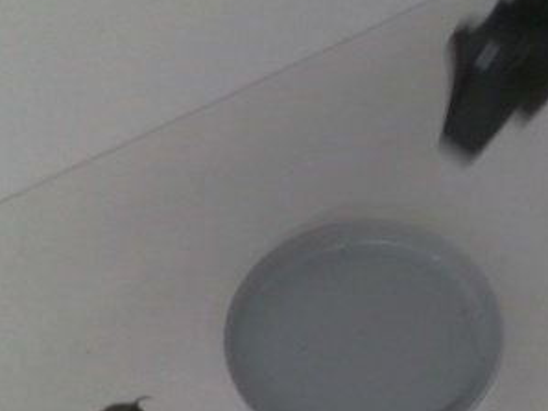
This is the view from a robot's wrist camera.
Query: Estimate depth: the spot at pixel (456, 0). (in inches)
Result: 31.9 inches.
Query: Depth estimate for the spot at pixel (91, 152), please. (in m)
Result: 0.728 metres.
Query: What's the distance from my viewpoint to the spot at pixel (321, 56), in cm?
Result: 78.1 centimetres.
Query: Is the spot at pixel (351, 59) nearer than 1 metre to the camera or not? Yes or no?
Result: Yes.
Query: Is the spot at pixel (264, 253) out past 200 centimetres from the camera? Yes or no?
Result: No.
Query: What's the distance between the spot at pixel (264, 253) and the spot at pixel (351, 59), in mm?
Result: 233 millimetres.
